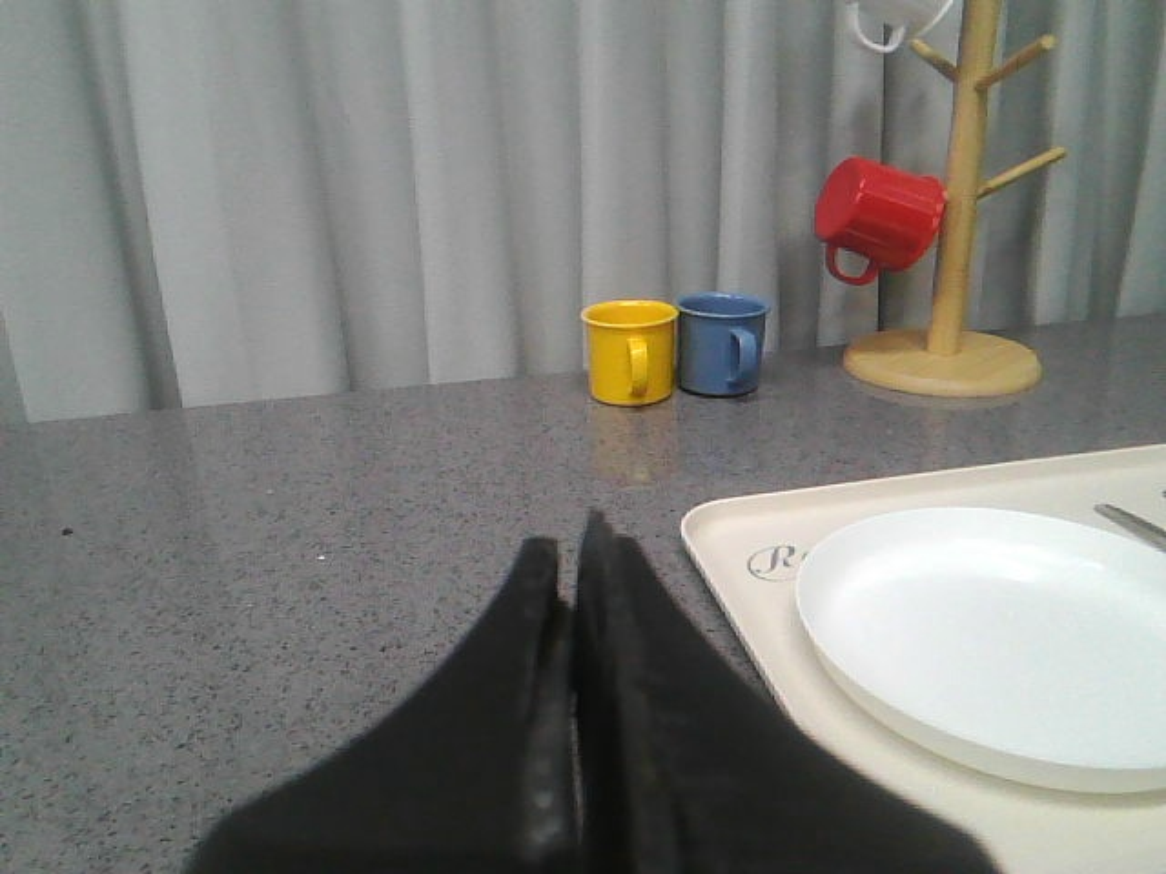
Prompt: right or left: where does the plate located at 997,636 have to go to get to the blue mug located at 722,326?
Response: left

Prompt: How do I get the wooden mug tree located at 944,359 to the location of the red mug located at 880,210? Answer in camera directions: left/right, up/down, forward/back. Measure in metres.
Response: left by 0.076 meters, up by 0.107 meters and back by 0.074 meters

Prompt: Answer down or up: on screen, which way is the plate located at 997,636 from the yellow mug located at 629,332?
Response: down

